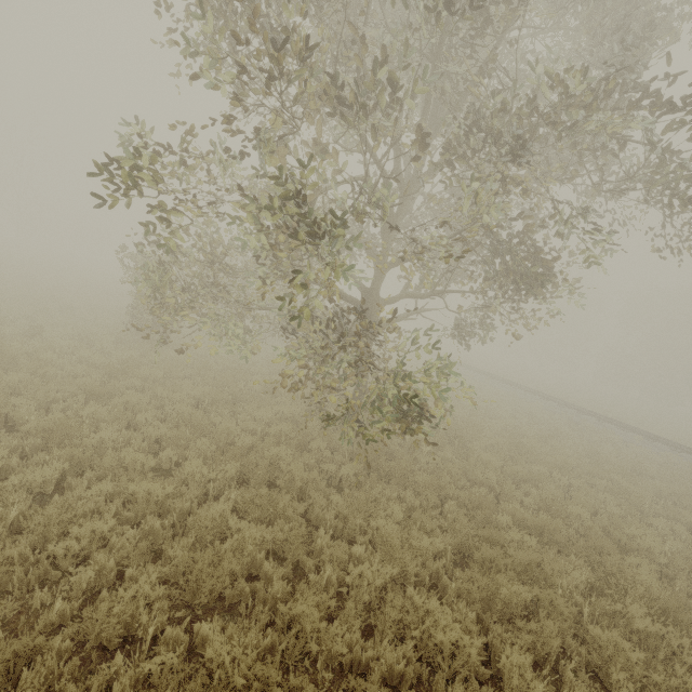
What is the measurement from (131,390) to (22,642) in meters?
7.01

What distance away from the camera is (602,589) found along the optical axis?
6.31 meters

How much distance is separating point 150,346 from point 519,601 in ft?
45.8

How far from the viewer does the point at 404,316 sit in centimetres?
1148

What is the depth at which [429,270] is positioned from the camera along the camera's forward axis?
387 inches

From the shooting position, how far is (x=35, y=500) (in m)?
5.27

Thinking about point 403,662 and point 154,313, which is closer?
point 403,662

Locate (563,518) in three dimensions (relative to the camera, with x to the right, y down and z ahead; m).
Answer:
(5.02, 3.97, 7.96)

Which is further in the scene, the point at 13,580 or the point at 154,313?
the point at 154,313

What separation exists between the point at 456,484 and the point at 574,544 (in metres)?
2.62

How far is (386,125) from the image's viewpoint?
6.76 meters

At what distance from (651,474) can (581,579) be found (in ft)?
36.1

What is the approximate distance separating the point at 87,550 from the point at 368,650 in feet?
12.1

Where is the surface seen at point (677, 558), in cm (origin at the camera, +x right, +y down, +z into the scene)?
(709, 455, 740)

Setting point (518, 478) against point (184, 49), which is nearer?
point (184, 49)

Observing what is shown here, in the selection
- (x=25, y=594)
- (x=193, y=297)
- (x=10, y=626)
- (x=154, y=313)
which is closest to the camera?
(x=10, y=626)

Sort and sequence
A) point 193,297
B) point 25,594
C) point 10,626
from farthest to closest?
point 193,297 → point 25,594 → point 10,626

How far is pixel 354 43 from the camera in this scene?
566cm

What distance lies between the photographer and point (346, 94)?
22.3 ft

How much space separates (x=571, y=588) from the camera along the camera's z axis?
5961 mm

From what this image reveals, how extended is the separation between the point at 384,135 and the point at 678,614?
9.65m
